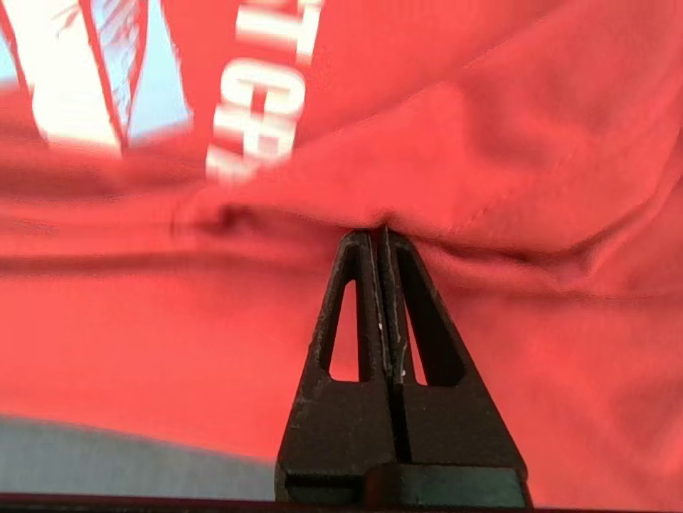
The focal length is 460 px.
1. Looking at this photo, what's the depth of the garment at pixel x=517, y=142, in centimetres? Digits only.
11.2
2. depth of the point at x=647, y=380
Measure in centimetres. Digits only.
13.1
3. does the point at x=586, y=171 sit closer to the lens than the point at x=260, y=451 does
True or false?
True
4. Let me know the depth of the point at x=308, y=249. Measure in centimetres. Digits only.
13.0
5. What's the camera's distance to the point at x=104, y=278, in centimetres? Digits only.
13.8
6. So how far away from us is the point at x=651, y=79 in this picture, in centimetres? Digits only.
10.7
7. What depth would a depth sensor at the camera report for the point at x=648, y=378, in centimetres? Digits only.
13.1
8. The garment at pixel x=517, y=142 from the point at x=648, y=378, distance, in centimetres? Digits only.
8.0
